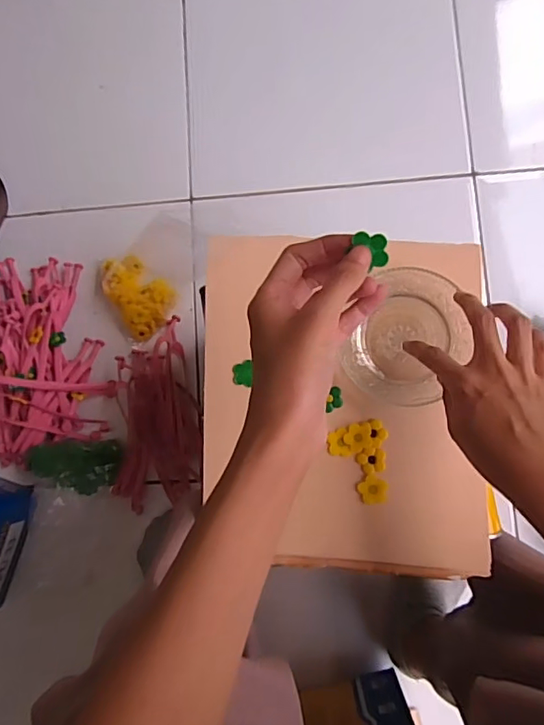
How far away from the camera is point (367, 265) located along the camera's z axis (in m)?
0.275

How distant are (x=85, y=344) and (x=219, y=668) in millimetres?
531

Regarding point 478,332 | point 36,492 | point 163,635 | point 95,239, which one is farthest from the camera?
point 95,239

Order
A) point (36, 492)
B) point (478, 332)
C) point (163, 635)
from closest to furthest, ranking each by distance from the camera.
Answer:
point (163, 635) → point (478, 332) → point (36, 492)

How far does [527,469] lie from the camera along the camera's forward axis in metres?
0.310

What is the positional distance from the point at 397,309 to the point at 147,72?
22.69 inches

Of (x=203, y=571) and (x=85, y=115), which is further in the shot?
(x=85, y=115)

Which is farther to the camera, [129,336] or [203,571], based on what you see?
[129,336]

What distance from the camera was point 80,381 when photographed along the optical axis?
0.682 metres

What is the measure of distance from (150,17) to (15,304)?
47.2 cm

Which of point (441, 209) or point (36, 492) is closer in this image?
point (36, 492)

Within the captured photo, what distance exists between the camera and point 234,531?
24.6cm

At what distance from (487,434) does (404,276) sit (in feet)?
0.543

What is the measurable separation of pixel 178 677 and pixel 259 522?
0.253 feet

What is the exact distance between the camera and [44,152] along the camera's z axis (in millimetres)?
752

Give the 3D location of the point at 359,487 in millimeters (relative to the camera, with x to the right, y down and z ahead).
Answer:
(72, 105, 433)

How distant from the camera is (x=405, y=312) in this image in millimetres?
441

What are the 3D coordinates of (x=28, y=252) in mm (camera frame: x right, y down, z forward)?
(-348, -157, 709)

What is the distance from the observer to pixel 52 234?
70.3 cm

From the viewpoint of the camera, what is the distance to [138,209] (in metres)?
0.717

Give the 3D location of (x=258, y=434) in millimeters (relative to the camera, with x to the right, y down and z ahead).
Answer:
(-7, 35, 248)

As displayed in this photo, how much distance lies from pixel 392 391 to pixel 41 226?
0.547 metres

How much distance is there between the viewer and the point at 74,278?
0.704 metres
